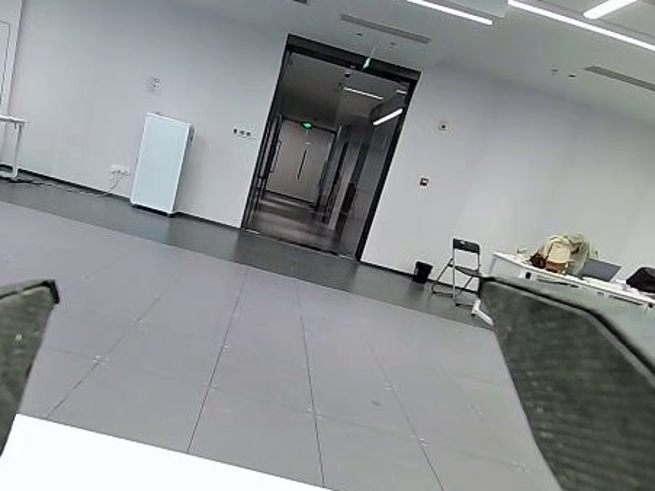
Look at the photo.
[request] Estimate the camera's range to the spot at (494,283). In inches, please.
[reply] 4.0
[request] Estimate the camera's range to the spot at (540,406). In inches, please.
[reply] 3.2
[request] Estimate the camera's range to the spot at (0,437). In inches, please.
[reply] 3.0
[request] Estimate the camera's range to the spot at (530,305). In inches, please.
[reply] 3.4
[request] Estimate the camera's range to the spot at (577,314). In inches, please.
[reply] 3.0
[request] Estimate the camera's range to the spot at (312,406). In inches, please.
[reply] 69.2
